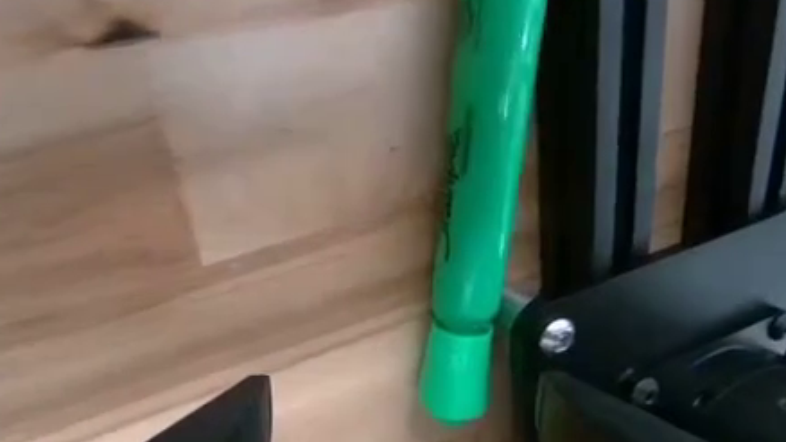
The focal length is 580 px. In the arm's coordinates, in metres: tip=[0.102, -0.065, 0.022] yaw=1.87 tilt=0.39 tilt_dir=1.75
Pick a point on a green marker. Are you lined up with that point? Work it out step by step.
Green marker: pixel (478, 207)
Where the gripper would land: (336, 309)
Error right in the picture: about 0.029 m
Error up in the picture: about 0.028 m
Picture right, in the arm's axes = (cos(yaw), sin(yaw)) = (cos(1.87), sin(1.87)) = (-0.295, 0.956)
Picture up, in the arm's axes = (-sin(yaw), cos(yaw)) = (-0.956, -0.295)
Move = error right * picture right + error up * picture up = 0.029 * (-0.295, 0.956) + 0.028 * (-0.956, -0.295) = (-0.035, 0.019) m
Target = tip + move = (0.102, -0.065) + (-0.035, 0.019) = (0.067, -0.046) m
Length of the move = sqrt((-0.035)^2 + 0.019^2) = 0.040 m
Lined up (within 0.02 m)? 0.040 >= 0.02, so no
